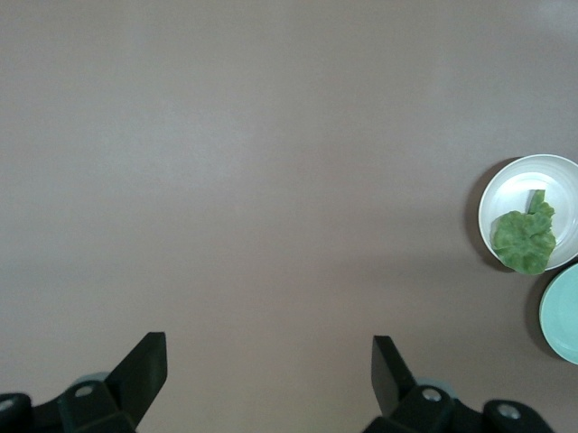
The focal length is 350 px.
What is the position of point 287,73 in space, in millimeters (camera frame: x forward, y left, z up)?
(587, 7, 248)

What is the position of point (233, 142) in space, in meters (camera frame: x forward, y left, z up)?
(0.604, 0.101, 0.134)

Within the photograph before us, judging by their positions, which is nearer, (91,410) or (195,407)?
(91,410)

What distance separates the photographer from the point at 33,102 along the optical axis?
604 millimetres

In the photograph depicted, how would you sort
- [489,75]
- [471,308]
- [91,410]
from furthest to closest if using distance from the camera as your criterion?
[471,308] → [489,75] → [91,410]

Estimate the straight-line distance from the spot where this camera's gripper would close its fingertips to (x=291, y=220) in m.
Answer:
0.458

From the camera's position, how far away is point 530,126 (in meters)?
0.588

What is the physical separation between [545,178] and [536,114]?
110 millimetres

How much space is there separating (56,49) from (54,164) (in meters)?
0.196

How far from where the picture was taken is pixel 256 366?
2.150ft

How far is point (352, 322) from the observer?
0.639 meters

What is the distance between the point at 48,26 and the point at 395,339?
81.5cm

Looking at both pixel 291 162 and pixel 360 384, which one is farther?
pixel 360 384

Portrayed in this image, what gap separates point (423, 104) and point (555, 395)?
23.20 inches

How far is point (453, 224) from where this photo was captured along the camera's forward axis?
2.008 ft

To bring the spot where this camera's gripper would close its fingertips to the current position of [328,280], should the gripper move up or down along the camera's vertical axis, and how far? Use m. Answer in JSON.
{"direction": "down", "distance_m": 0.045}

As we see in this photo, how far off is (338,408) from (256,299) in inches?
10.41

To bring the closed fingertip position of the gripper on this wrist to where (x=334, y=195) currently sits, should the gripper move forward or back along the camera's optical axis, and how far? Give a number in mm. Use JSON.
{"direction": "forward", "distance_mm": 446}

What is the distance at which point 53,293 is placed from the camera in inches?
25.51

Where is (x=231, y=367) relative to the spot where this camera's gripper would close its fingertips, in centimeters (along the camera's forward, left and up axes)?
(49.3, 10.3, -21.5)

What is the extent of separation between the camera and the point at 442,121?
591 millimetres

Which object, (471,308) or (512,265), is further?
(471,308)

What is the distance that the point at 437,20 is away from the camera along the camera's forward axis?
570mm

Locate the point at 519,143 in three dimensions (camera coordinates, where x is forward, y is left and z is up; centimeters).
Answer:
(59.2, -38.9, 13.1)

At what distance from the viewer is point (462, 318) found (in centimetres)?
63.3

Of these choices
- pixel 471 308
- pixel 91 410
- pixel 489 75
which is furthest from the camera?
pixel 471 308

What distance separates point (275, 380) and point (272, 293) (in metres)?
0.170
